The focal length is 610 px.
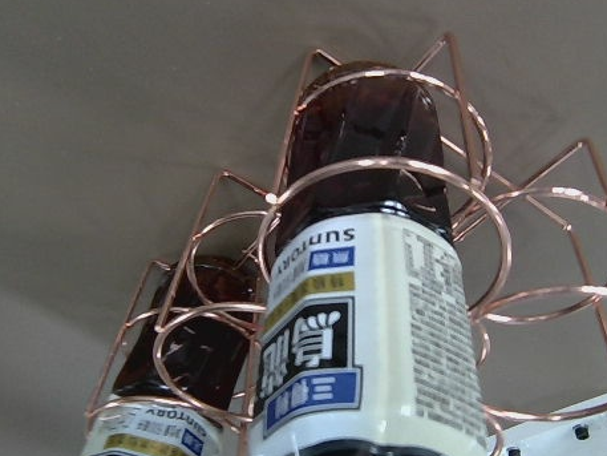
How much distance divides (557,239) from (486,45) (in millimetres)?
131

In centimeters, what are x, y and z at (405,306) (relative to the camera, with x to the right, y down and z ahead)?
(2.7, 2.1, 16.0)

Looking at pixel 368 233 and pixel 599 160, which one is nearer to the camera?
pixel 368 233

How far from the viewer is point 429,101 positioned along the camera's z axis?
24.2 centimetres

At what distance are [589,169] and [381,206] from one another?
173mm

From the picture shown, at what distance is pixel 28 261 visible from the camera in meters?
0.363

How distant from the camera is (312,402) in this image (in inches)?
5.73

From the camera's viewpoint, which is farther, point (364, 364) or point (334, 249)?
point (334, 249)

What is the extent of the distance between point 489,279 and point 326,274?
22.3 cm

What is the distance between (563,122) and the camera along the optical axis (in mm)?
287

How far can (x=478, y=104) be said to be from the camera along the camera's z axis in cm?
28.1

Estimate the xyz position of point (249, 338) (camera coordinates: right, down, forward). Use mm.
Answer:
(-28, 58, 321)

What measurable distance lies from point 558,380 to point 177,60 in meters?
0.343

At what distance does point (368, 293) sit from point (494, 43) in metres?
0.152

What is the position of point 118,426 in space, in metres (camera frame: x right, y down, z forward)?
(-0.078, 0.084, 0.259)

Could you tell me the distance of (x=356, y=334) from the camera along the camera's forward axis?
15.4 centimetres

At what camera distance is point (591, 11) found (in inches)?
9.83

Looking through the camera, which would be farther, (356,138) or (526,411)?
(526,411)

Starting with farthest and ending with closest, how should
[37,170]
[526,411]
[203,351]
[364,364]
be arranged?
[526,411] → [37,170] → [203,351] → [364,364]

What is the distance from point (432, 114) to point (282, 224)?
0.077 meters

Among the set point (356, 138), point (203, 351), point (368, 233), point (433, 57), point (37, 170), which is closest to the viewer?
point (368, 233)

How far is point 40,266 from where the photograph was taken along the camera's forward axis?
367 mm

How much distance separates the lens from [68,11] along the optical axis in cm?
25.7
